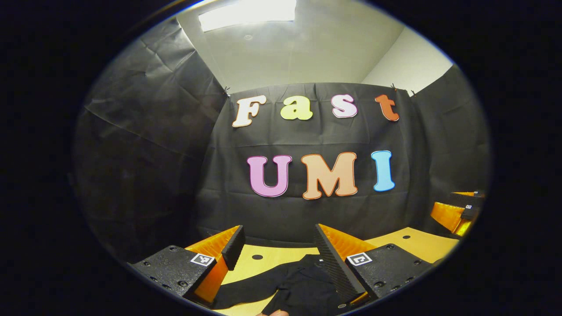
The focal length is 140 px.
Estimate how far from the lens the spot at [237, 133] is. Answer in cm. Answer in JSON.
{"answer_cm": 101.6}

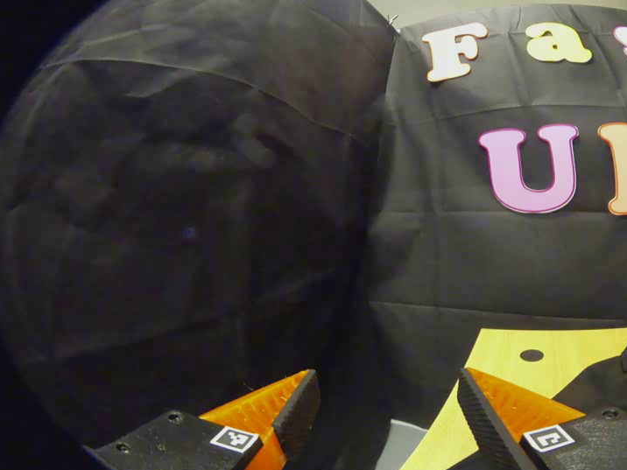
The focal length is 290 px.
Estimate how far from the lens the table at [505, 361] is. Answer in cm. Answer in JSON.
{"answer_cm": 39.2}

